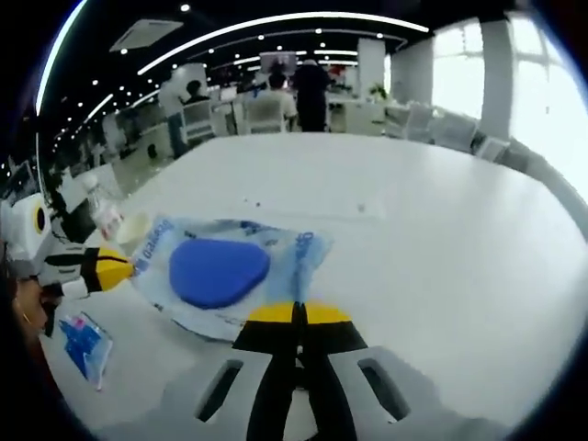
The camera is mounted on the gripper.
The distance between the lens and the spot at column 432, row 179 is 17.3 in.
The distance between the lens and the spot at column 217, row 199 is 15.9 in.
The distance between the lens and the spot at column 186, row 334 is 6.7 in.
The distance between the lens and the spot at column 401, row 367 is 1.8 in.
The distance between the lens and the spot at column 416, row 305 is 7.4 in.
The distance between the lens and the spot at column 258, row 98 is 79.1 in.
